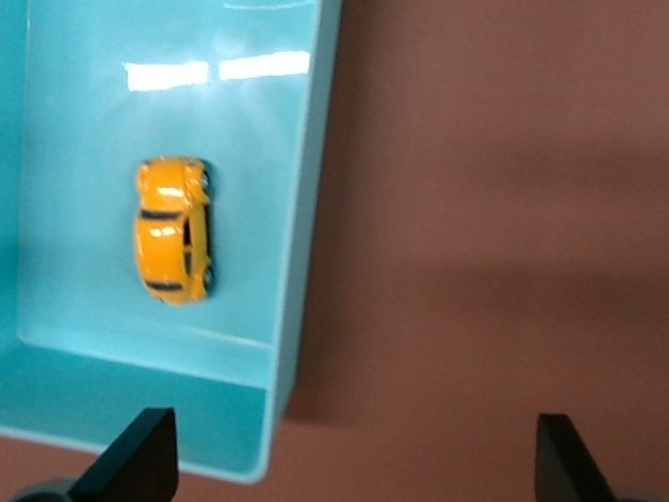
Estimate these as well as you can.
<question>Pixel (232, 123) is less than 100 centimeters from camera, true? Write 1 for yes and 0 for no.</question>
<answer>1</answer>
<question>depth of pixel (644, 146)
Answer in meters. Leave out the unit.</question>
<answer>0.385</answer>
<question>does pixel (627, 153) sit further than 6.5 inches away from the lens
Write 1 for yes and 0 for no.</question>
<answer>1</answer>
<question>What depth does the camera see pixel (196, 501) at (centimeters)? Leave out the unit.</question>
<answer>51.3</answer>
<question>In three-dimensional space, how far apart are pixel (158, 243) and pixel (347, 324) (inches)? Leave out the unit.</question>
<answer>5.7</answer>
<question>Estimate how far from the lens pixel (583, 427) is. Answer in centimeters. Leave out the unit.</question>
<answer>43.8</answer>
